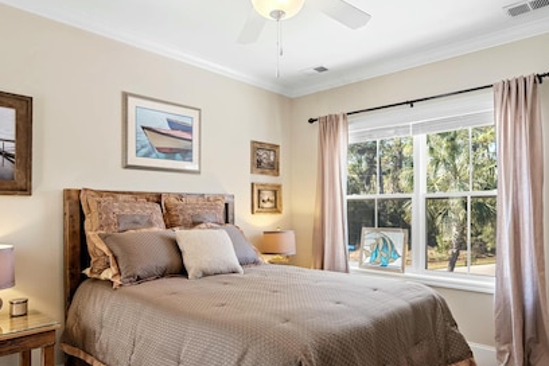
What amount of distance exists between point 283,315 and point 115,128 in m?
2.24

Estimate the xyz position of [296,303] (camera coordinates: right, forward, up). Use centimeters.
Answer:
(11, 206, -62)

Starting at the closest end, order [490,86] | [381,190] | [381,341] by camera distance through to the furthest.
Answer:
[381,341] → [490,86] → [381,190]

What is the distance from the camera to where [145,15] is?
3099 mm

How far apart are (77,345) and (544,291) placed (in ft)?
10.9

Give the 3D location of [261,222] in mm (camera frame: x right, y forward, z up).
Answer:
(-146, 4490, -446)

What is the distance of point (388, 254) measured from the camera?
4068mm

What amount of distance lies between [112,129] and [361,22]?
6.78 feet

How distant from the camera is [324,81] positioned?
181 inches

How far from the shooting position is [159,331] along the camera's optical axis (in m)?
1.98

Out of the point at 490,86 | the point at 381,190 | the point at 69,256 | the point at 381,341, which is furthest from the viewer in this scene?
the point at 381,190

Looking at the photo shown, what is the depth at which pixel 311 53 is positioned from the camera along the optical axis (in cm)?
384

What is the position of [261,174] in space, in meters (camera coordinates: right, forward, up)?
(-0.15, 4.53, 0.09)

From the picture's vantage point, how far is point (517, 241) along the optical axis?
313 cm

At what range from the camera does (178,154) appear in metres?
3.72

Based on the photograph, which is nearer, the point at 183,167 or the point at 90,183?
the point at 90,183

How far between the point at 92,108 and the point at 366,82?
265 centimetres

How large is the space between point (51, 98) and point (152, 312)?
1811mm

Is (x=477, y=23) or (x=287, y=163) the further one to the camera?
(x=287, y=163)

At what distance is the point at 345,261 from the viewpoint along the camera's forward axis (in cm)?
418

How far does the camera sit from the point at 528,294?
121 inches

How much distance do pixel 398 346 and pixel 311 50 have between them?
269 centimetres

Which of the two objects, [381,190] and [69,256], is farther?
[381,190]
